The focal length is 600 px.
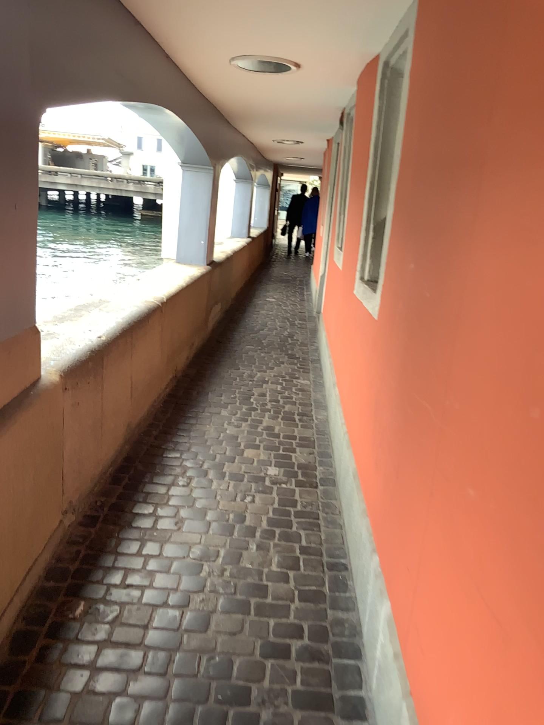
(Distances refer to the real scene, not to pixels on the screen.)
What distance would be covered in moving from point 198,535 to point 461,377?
1.58 m

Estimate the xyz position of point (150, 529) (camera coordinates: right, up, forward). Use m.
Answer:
(-0.49, -0.71, 2.44)

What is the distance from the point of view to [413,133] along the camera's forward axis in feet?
5.69

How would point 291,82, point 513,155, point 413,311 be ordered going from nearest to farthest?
point 513,155
point 413,311
point 291,82

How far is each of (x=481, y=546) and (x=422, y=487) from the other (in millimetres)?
409

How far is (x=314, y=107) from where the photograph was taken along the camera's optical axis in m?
4.60

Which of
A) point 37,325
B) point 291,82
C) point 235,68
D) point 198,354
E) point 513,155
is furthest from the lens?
point 198,354

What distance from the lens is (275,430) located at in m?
3.54

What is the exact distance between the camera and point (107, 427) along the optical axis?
9.33ft

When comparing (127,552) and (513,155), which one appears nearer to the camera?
(513,155)

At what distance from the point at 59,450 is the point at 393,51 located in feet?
7.05

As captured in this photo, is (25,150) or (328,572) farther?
(328,572)

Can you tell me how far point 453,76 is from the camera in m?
1.43

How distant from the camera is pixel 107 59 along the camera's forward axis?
240 cm

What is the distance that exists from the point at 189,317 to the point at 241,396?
972 millimetres

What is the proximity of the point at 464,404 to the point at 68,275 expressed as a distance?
3.42 metres

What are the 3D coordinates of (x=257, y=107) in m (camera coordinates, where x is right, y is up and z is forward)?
(-0.10, 1.89, 4.61)

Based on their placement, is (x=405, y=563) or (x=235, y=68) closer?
(x=405, y=563)

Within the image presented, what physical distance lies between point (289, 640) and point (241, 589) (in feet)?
0.94

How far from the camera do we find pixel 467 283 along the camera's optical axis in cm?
119

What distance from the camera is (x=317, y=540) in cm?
247

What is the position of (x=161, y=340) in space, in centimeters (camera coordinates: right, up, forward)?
(-71, 9, 390)

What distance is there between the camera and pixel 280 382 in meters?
4.41
